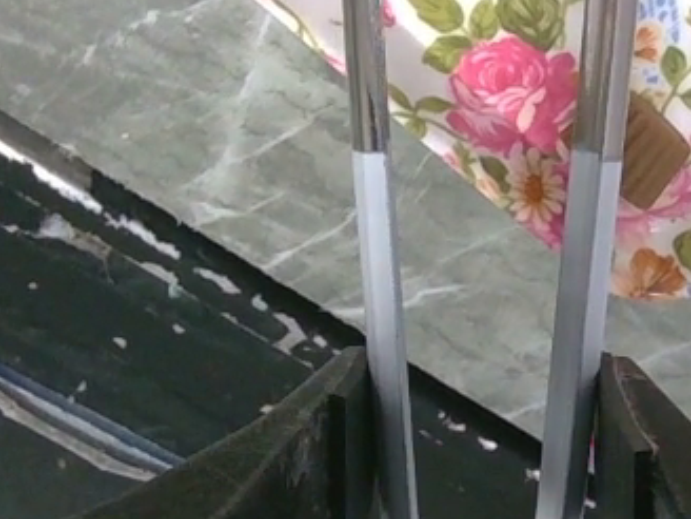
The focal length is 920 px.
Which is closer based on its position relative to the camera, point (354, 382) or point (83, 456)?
point (354, 382)

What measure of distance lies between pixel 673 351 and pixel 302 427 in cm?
14.3

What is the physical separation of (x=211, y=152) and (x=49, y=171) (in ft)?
0.127

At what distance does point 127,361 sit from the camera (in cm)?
24.9

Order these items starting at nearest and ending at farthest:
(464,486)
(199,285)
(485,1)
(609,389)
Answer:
(609,389) → (485,1) → (199,285) → (464,486)

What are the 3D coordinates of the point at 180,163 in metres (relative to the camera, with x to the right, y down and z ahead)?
(-0.036, -0.021, 0.216)

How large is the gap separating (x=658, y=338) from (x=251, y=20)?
0.121 meters

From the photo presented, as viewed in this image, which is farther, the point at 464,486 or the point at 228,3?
the point at 464,486

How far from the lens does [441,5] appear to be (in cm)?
18.2

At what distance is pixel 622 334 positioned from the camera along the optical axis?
8.73 inches

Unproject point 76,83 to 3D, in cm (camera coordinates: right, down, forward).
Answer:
(-5.6, -3.8, 20.9)

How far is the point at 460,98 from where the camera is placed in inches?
7.39

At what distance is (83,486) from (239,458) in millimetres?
186

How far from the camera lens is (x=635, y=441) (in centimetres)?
9.6

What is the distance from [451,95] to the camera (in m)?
0.187

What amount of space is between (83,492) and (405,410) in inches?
6.21

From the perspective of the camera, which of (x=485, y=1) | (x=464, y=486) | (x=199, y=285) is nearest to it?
(x=485, y=1)

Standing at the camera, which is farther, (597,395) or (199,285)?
(199,285)

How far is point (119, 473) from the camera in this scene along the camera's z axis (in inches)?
10.49

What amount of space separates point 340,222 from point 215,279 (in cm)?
3.6

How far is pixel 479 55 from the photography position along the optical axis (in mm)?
186

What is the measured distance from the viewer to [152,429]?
0.857 feet

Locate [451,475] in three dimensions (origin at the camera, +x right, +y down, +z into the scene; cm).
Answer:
(3.0, 6.0, 25.5)
